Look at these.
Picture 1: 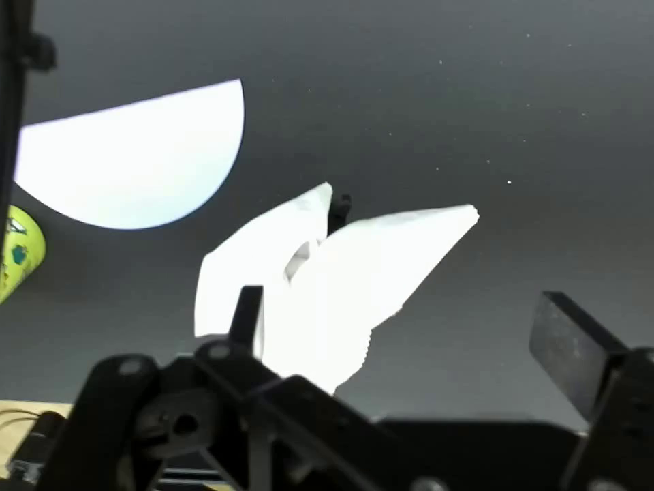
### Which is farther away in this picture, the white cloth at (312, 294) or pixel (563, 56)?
Pixel (563, 56) lies farther out.

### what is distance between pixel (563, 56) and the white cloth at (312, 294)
roughly 33.5 cm

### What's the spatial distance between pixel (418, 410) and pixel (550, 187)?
They're about 32.0 cm apart.

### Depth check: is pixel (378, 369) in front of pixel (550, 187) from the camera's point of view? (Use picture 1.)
no

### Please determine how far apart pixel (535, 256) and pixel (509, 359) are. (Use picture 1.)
It's about 14.1 cm.

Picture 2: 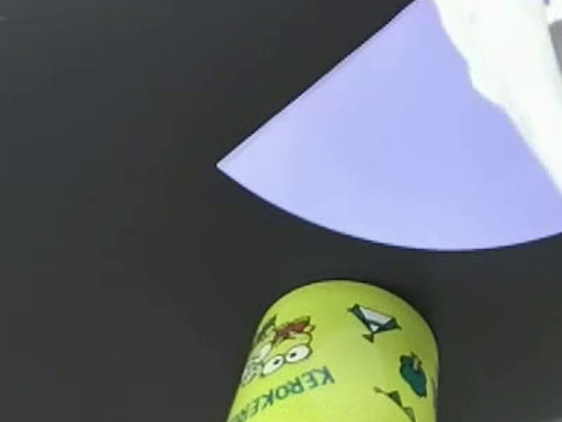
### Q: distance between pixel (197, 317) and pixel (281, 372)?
Looks like 8.2 cm.

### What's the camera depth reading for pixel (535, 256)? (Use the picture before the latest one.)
52.1 cm or so.

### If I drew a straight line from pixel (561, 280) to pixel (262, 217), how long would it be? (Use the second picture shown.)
I'd say 13.3 cm.

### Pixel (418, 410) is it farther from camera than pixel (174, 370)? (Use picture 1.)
yes

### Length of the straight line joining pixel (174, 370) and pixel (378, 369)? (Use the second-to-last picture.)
roughly 51.2 cm

